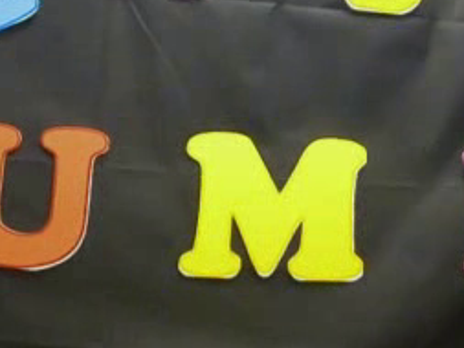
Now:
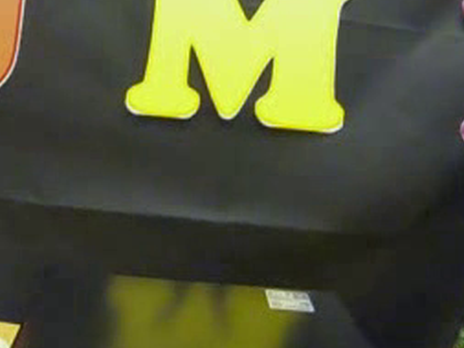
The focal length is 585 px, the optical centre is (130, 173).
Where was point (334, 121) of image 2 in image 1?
[355, 271]
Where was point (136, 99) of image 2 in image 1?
[187, 264]
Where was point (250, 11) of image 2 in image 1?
[280, 184]
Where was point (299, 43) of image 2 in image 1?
[323, 207]
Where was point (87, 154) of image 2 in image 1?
[146, 310]
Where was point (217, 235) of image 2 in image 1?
out of view
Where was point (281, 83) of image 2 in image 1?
[309, 243]
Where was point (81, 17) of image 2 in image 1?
[139, 195]
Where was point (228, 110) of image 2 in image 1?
[265, 269]
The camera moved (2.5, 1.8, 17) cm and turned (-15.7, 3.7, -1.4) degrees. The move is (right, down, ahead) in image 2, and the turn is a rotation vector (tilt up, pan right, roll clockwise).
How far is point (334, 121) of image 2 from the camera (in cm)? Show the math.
In image 1: (355, 271)
Lens distortion: too large to triangulate
Depth ≈ 87.3 cm
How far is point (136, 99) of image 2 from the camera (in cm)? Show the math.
In image 1: (187, 264)
Lens distortion: too large to triangulate
Depth ≈ 85.8 cm
